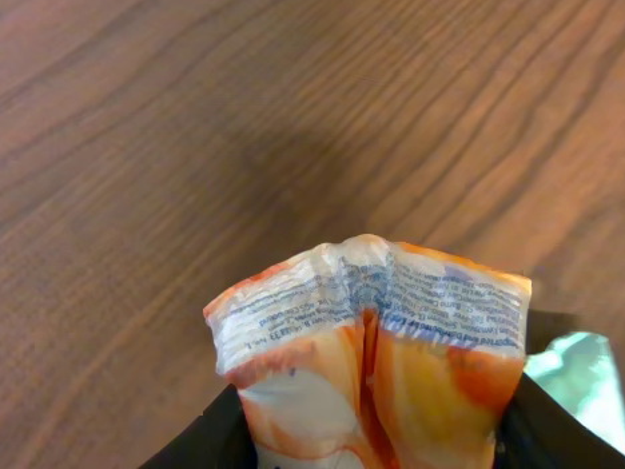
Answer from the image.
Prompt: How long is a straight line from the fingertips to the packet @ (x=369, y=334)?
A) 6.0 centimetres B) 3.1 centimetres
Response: B) 3.1 centimetres

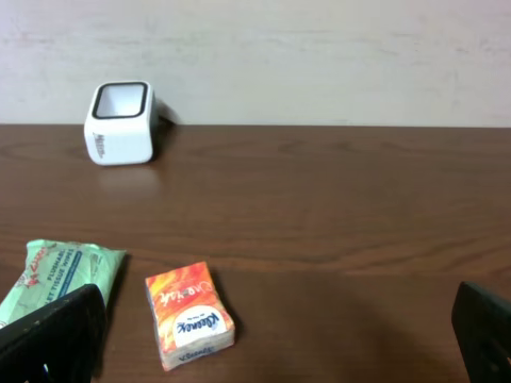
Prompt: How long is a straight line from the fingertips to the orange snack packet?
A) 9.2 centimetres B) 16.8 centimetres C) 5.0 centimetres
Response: B) 16.8 centimetres

